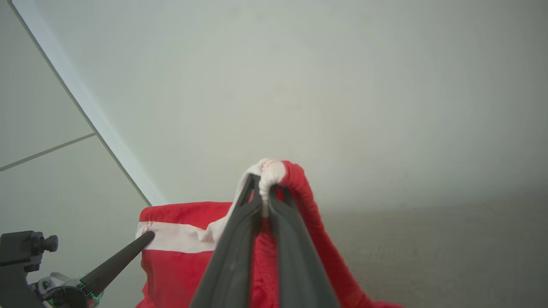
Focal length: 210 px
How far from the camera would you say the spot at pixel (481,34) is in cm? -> 29.7
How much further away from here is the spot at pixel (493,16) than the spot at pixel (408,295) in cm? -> 7.6
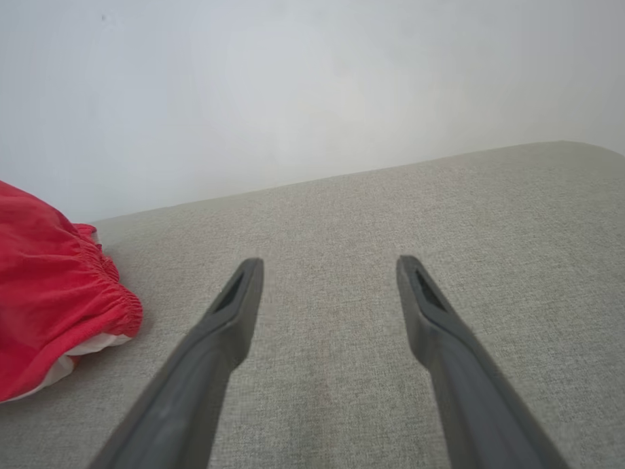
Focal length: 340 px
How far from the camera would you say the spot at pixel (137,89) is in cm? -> 52.6
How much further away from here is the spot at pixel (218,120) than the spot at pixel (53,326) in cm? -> 34.3
